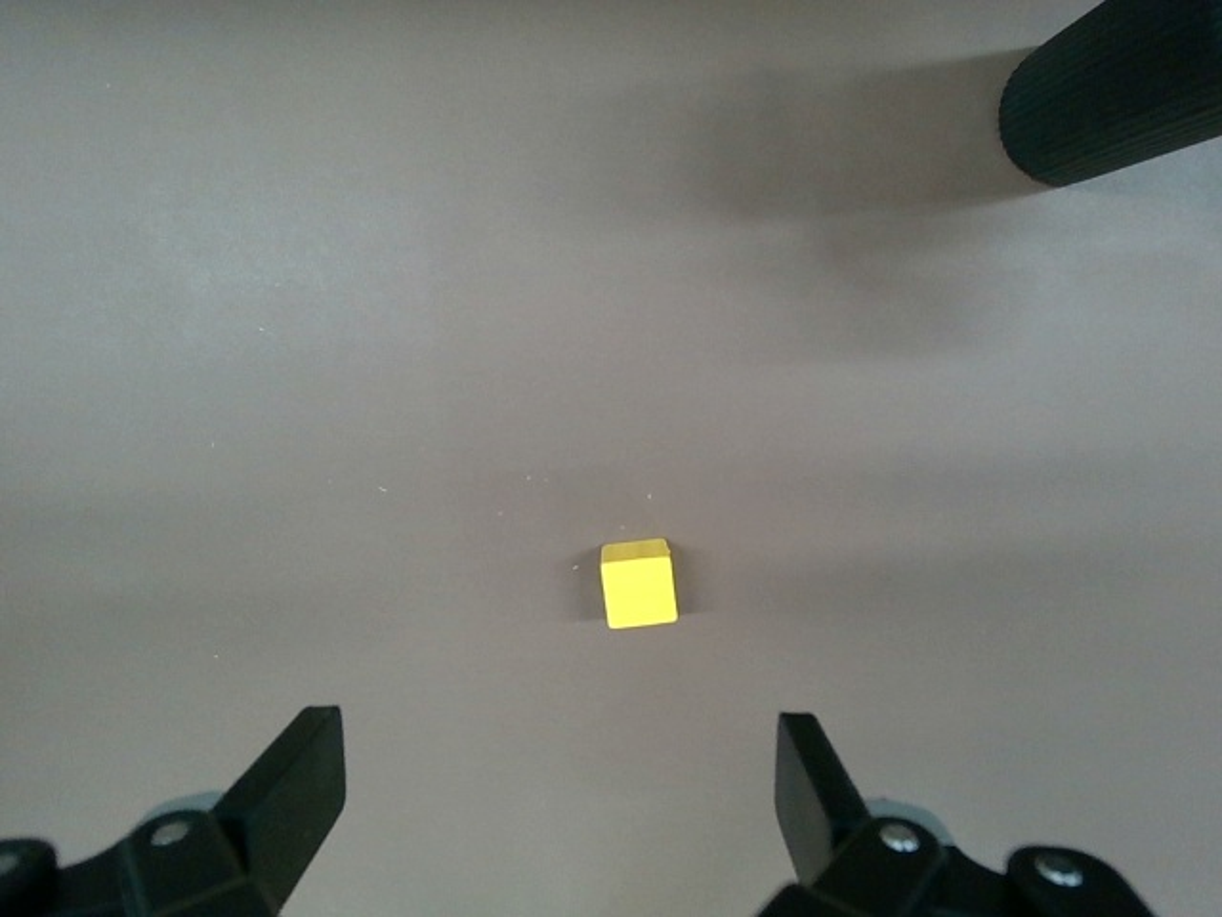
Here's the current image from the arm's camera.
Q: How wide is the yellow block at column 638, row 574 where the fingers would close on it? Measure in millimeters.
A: About 48 mm.
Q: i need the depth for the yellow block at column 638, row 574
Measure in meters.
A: Looks like 0.515 m.
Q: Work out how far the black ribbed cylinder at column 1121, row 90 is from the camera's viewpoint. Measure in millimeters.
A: Looks like 383 mm.
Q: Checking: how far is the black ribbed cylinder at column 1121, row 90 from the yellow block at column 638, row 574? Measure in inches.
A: Straight line: 15.4 in.
